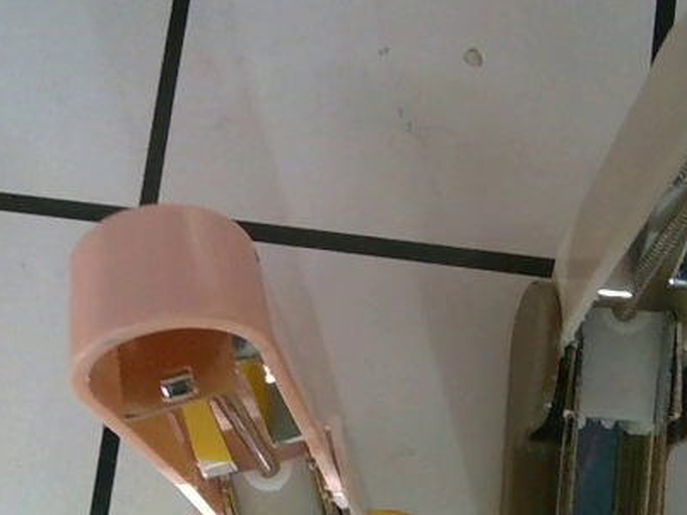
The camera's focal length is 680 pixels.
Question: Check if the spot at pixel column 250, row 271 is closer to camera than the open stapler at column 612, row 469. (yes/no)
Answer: yes

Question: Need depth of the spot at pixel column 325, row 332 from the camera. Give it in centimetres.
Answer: 13.4 centimetres

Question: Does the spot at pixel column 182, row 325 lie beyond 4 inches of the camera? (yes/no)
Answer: no

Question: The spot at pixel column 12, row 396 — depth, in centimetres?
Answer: 13.3 centimetres

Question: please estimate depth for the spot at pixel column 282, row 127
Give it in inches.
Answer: 5.6 inches

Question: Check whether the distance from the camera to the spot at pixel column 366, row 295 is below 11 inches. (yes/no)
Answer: yes

